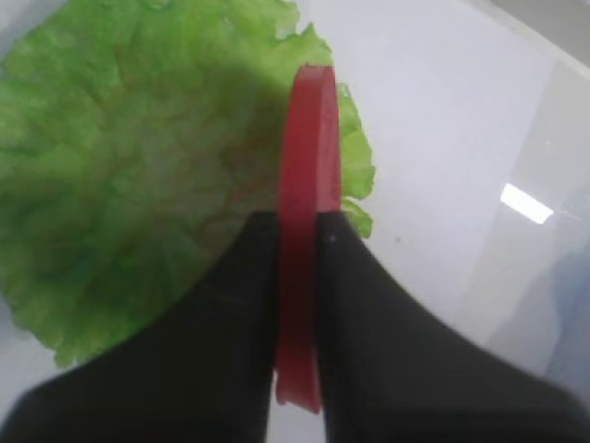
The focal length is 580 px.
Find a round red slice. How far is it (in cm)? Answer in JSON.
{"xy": [309, 138], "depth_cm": 11.9}
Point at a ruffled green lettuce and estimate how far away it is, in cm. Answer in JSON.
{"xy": [117, 192], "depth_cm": 17.0}
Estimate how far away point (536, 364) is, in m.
0.242
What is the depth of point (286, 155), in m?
0.118
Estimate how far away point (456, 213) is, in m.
0.228
